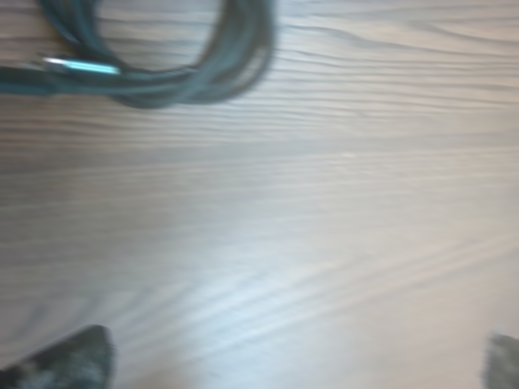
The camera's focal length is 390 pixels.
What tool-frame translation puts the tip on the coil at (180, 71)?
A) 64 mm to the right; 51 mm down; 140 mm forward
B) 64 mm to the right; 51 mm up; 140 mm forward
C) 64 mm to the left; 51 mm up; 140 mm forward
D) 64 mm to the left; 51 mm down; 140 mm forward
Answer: C)
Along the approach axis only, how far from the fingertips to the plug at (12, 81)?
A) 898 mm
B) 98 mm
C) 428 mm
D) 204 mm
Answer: B)
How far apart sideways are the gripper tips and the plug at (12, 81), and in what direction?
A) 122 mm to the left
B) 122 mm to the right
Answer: A)
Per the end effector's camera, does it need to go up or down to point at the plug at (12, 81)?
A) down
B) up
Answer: B)
